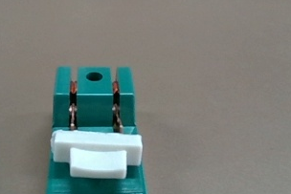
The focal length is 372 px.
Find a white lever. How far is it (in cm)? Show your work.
Pixel: (97, 154)
Edges: (52, 151), (141, 158)
Size in the image = sqrt((141 - 52)^2 + (158 - 151)^2) = 89 px
Physical size ≈ 3.7 cm
Distance = focal length * physical size / size in the image = 372 * 3.7 / 89 = 15.5 cm
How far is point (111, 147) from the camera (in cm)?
15.2
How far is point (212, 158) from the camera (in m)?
0.215
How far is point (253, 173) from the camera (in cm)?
20.7
